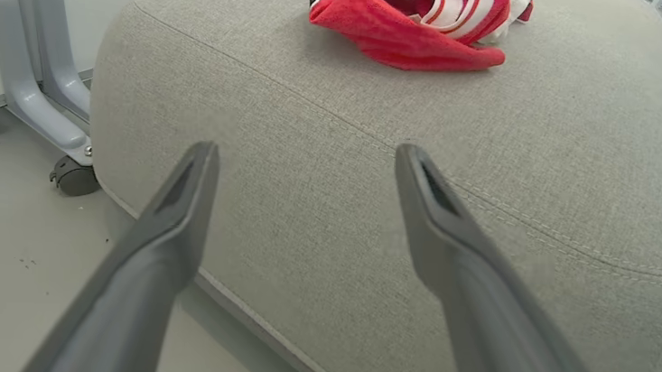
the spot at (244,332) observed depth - 54.9 centimetres
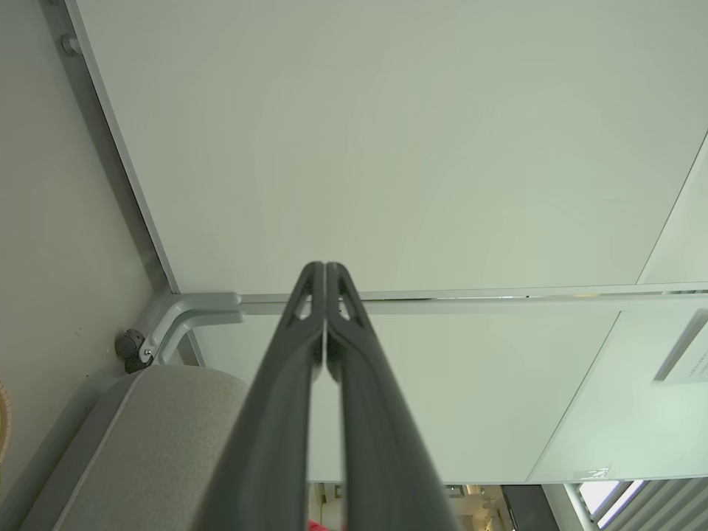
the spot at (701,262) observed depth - 92.5 centimetres
